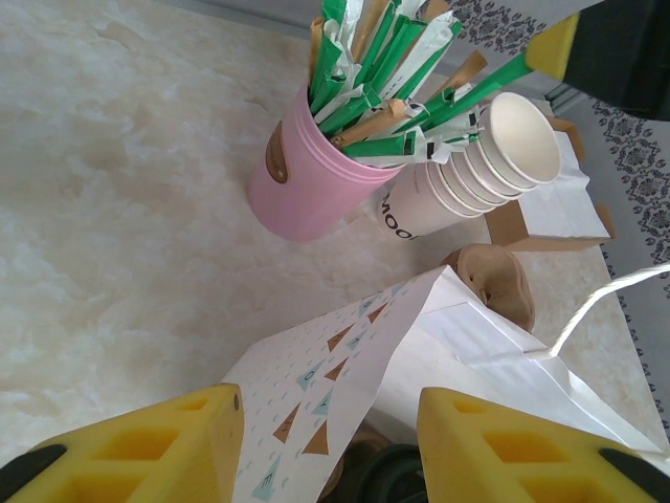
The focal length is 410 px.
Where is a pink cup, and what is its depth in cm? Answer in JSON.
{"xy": [306, 186], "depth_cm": 34.8}
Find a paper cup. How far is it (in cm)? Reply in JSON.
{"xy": [517, 138], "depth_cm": 35.7}
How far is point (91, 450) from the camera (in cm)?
6.3
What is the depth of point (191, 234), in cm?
39.2
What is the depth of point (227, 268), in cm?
39.7
